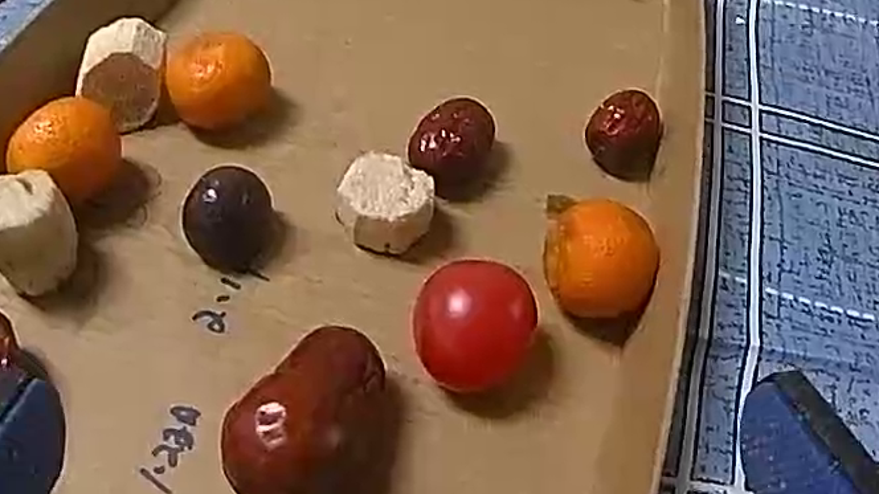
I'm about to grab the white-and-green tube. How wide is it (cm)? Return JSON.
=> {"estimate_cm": null}
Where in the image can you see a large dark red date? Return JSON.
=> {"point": [305, 424]}
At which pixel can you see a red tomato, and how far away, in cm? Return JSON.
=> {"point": [473, 325], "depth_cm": 18}
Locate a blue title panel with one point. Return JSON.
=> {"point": null}
